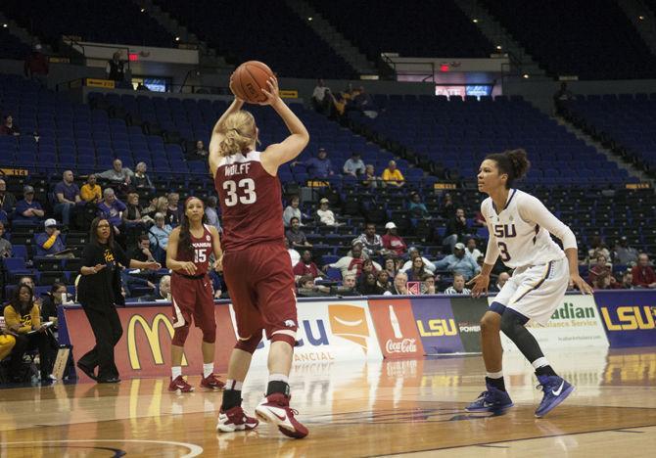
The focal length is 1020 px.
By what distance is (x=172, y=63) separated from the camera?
34.0 metres

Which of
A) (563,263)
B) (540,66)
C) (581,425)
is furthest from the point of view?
(540,66)

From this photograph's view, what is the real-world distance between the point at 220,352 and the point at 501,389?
22.5 ft

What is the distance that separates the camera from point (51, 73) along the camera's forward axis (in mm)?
30219

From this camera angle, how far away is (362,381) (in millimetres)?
11250

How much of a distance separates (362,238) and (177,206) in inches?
158

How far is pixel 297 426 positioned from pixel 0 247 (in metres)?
11.5

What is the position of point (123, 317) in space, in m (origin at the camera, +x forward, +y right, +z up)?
(13.28, -2.66, -1.16)

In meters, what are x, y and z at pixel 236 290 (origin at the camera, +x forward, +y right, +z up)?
(6.47, -0.58, -0.39)

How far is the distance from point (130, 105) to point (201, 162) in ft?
14.7

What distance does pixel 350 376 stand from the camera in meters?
12.1

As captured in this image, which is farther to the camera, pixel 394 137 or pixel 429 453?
pixel 394 137

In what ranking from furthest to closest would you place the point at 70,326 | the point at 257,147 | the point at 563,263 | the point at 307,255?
the point at 257,147
the point at 307,255
the point at 70,326
the point at 563,263

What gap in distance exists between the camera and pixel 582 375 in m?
11.4

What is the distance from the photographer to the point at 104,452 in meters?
5.72

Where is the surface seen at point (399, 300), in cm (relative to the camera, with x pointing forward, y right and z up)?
(1641, 116, -116)

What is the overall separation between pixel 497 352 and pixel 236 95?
9.36 ft

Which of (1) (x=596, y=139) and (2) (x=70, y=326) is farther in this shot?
(1) (x=596, y=139)

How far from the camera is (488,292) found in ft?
61.2

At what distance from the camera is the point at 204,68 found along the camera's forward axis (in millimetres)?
34094

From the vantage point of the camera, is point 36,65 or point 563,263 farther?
point 36,65

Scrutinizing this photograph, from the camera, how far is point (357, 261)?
63.3 ft

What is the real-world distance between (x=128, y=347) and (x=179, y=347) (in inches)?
101
